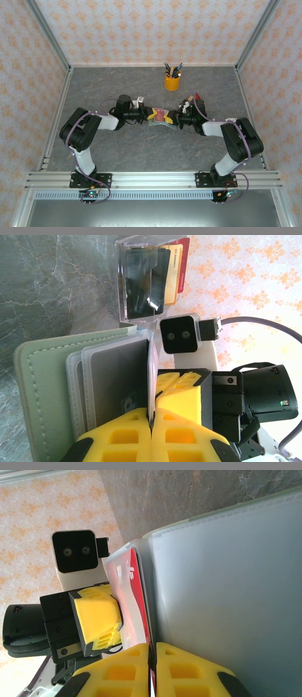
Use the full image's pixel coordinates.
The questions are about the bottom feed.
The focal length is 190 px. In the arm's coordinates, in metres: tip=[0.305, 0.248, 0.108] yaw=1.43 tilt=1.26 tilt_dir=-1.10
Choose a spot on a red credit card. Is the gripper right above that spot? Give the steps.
Red credit card: pixel (136, 582)
Going straight down, the gripper lands at: (293, 593)
Error right in the picture ≈ -0.029 m
Error up in the picture ≈ 0.020 m
Picture right, in the arm's axes = (cos(yaw), sin(yaw)) = (cos(1.43), sin(1.43)) = (0.140, 0.990)
Picture up, in the arm's axes = (-sin(yaw), cos(yaw)) = (-0.990, 0.140)
Move = error right × picture right + error up × picture up = -0.029 × (0.140, 0.990) + 0.020 × (-0.990, 0.140) = (-0.024, -0.026) m
New position = tip + move = (0.305, 0.248) + (-0.024, -0.026) = (0.281, 0.222) m
Length of the move = √((-0.024)² + (-0.026)²) = 0.035 m
Lined up (within 0.02 m)? 0.035 ≥ 0.02, so no
